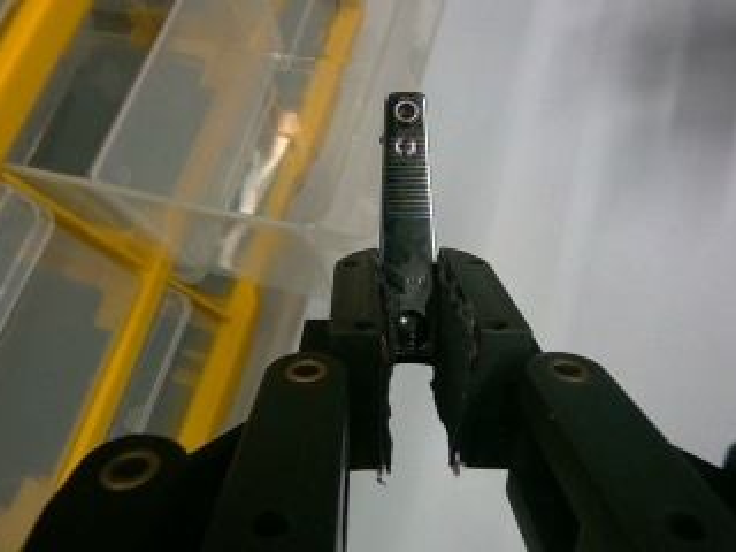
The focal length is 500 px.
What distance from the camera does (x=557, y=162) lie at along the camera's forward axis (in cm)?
33.8

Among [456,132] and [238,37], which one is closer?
[238,37]

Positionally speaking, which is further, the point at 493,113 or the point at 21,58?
the point at 493,113

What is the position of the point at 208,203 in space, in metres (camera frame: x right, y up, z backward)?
(-0.076, 0.034, -0.236)

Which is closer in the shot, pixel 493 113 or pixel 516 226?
pixel 516 226

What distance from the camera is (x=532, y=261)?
31.8cm

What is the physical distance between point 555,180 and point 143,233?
26.3 cm

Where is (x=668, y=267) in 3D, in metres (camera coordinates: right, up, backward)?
(0.185, 0.005, -0.309)

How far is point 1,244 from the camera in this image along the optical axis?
0.132 metres

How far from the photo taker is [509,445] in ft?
0.255

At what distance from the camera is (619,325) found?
0.301 metres

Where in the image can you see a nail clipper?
[408,196]

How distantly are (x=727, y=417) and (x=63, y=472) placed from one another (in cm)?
33.1

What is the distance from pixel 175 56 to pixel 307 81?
0.135 meters

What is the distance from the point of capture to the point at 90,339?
0.616ft

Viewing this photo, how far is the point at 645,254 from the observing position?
1.026ft

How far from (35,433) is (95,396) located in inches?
0.98

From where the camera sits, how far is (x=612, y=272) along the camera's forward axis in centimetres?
31.1
